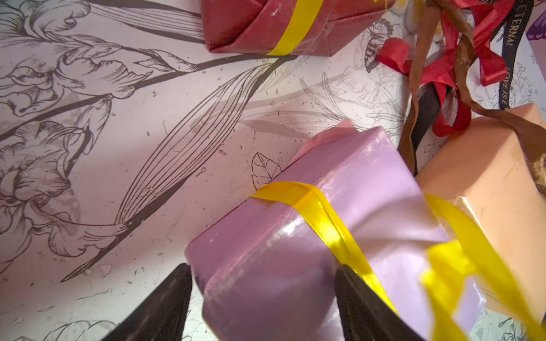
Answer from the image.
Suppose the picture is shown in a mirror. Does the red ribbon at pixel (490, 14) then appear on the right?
no

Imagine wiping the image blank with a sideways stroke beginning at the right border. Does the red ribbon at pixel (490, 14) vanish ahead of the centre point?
yes

